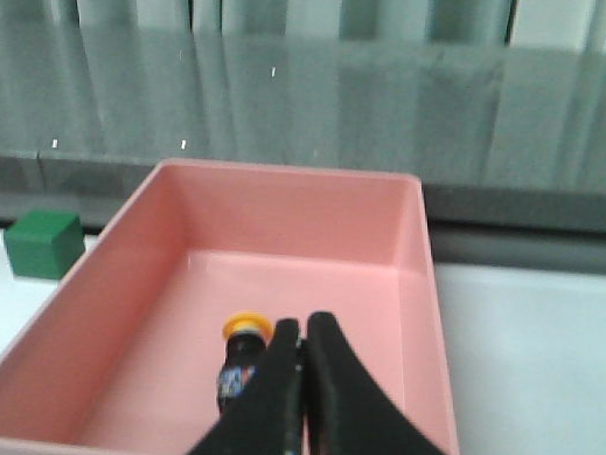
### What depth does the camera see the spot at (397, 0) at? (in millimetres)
It's roughly 1077 mm from the lens.

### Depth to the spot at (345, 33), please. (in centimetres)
About 109.6 cm from the camera.

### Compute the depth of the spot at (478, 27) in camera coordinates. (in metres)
About 1.088 m from the camera.

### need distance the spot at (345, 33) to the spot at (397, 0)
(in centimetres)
About 11.4 cm apart.

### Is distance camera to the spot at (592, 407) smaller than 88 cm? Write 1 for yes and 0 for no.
1

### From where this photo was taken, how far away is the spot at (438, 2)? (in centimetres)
Roughly 106.7 cm from the viewpoint.

